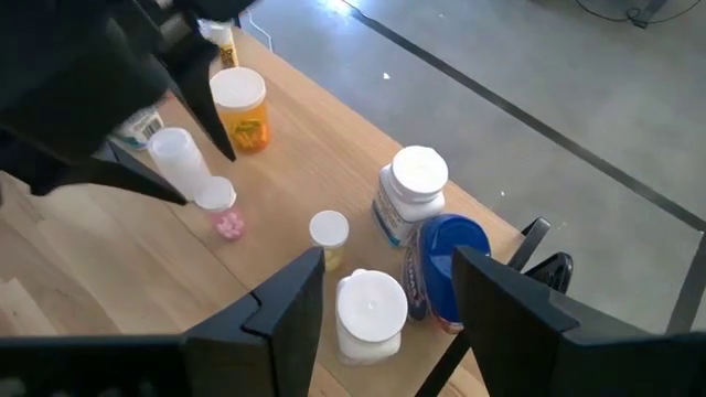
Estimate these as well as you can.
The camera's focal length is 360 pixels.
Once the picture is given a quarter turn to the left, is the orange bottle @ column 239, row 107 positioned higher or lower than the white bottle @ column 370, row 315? lower
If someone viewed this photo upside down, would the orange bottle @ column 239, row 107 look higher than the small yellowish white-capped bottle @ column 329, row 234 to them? no
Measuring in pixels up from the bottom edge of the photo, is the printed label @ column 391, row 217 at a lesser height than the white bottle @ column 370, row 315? no
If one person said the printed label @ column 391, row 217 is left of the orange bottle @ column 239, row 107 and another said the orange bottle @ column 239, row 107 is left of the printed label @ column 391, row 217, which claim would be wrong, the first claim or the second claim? the first claim
